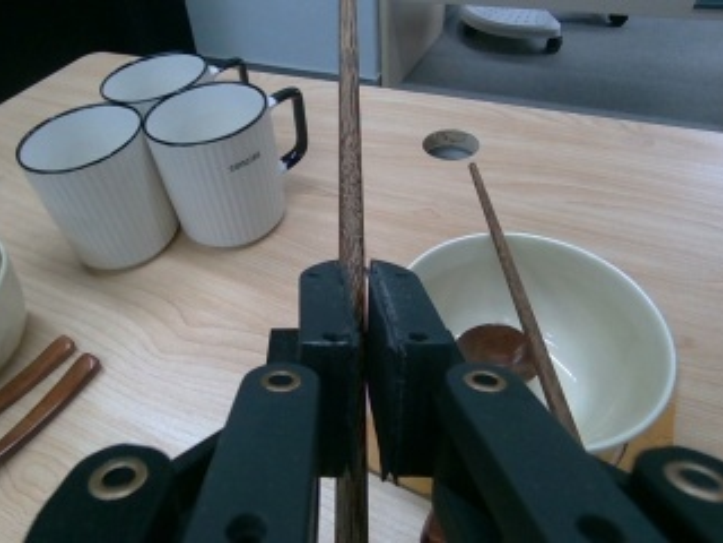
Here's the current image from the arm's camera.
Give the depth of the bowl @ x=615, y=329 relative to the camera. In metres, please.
0.248 metres
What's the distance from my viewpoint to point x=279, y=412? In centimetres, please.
6.3 centimetres
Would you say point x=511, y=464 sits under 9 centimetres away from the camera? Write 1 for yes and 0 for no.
1
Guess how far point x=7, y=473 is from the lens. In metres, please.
0.252 metres
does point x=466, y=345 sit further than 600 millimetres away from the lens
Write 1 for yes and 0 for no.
0
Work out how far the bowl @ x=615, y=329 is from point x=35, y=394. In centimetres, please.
33.0 centimetres
